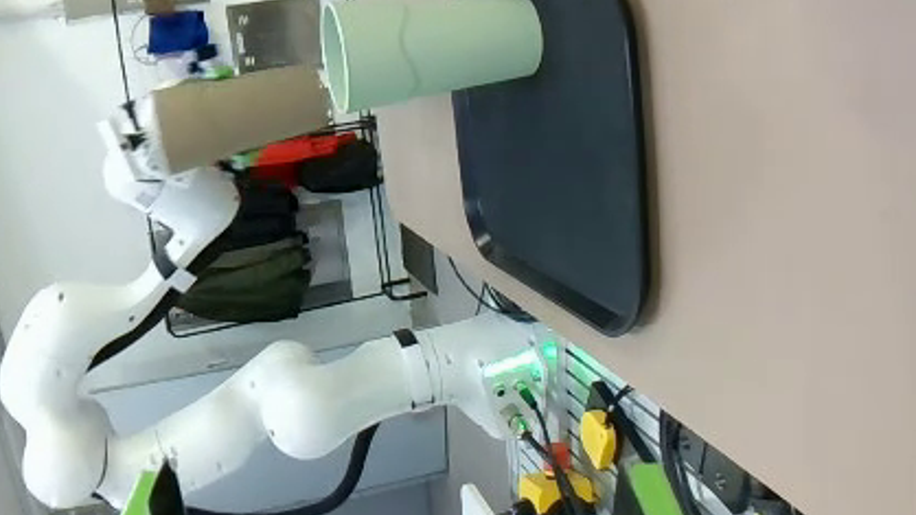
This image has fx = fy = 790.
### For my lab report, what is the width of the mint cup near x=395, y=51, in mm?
Roughly 69 millimeters.

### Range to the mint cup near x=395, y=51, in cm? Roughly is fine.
Close to 54 centimeters.

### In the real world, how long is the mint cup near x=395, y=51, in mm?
Probably 170 millimeters.

